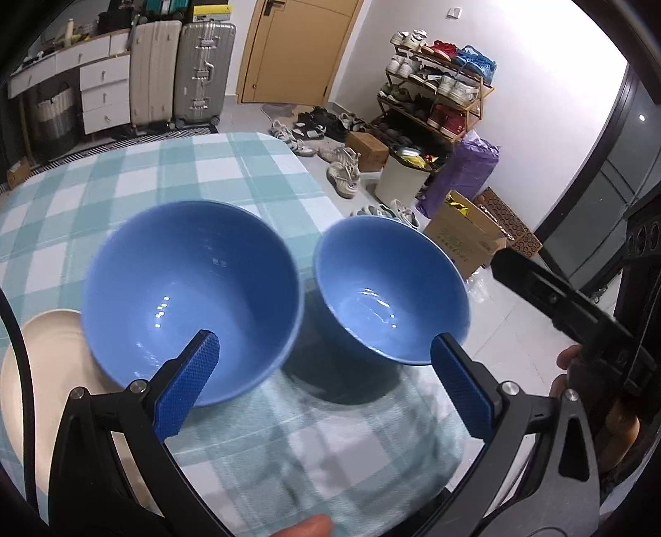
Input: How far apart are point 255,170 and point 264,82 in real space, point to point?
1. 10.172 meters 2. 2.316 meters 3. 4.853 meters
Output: 2
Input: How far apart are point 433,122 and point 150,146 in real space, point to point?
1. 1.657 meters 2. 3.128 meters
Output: 1
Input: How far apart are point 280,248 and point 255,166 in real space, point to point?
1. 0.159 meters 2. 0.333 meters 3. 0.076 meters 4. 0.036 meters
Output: 2
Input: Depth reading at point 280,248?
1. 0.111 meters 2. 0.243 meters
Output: 2
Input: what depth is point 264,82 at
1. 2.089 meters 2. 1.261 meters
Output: 1
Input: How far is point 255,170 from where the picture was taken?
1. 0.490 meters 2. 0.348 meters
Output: 1
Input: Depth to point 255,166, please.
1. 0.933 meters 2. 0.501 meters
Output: 2
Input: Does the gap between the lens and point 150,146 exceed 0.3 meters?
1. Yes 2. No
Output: 1
